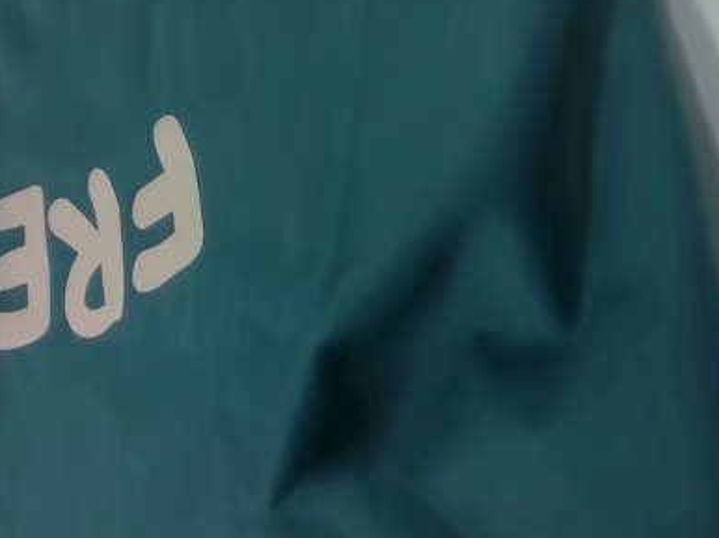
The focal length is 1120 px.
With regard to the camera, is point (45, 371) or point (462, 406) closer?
point (462, 406)

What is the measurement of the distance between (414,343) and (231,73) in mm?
108

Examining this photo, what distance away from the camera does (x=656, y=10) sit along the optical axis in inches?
9.00

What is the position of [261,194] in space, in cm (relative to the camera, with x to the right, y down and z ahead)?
(-2.7, -2.0, 30.8)

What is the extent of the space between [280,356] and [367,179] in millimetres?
53

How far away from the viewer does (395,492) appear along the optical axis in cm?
26.3

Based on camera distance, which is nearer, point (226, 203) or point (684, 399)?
point (684, 399)

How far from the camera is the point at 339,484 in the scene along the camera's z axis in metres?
0.274

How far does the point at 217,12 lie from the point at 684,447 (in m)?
0.191

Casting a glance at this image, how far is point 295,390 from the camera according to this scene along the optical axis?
0.870 ft

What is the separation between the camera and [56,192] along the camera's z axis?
1.238 feet

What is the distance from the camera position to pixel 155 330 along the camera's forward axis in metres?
0.334

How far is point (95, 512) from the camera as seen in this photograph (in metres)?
0.343

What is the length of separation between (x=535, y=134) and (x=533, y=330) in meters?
0.041

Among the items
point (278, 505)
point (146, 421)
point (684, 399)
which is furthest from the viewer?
point (146, 421)

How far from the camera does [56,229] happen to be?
37.5cm

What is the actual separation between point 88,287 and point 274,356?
0.295ft

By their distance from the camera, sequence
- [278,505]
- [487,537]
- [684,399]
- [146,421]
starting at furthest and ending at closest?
1. [146,421]
2. [278,505]
3. [487,537]
4. [684,399]

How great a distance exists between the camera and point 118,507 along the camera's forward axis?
33.6cm

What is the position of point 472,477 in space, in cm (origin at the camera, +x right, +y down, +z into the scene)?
(2.5, 4.5, 24.8)

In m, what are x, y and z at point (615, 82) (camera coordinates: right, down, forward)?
(0.053, -0.038, 0.230)

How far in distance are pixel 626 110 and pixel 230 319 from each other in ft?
0.430

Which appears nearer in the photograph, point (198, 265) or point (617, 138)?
point (617, 138)
